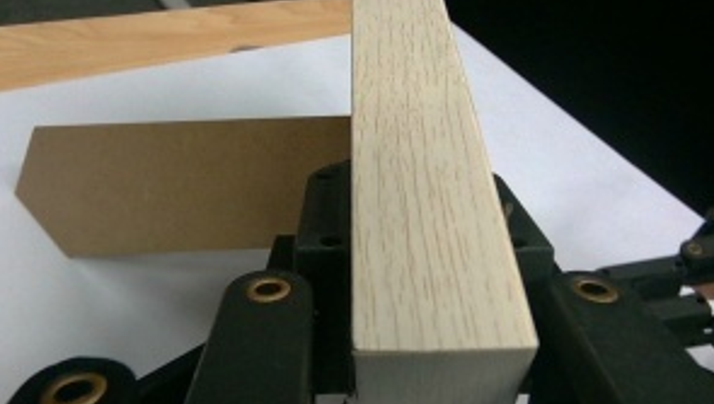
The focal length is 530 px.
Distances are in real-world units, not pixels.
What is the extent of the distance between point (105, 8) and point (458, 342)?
1.633 metres

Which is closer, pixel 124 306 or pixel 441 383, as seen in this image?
pixel 441 383

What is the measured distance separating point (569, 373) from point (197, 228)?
20.2 centimetres

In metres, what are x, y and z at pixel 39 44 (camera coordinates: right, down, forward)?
(-0.224, -0.111, 0.363)

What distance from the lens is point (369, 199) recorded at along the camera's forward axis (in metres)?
0.078

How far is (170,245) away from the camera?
244 mm

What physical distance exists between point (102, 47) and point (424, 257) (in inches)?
15.39

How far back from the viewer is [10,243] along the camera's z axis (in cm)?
24.0

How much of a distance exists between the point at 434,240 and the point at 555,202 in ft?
1.241

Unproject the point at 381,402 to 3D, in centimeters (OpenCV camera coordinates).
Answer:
(0.3, 2.7, 7.1)

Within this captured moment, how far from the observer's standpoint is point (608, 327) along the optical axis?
0.066 metres

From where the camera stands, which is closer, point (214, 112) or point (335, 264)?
point (335, 264)

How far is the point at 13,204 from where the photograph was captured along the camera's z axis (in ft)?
0.832

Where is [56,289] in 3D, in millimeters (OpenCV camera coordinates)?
(-134, 39, 233)

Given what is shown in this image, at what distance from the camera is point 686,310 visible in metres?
0.196

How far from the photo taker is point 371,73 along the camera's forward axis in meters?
0.102

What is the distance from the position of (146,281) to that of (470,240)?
21.5cm

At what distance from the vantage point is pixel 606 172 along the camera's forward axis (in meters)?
0.481

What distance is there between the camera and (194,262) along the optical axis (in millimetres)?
268

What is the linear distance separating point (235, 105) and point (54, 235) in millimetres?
157

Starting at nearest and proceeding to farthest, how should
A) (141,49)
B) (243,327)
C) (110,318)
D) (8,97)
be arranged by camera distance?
(243,327), (110,318), (8,97), (141,49)

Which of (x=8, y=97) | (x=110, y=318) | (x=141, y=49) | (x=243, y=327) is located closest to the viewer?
(x=243, y=327)

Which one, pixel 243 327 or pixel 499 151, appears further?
pixel 499 151
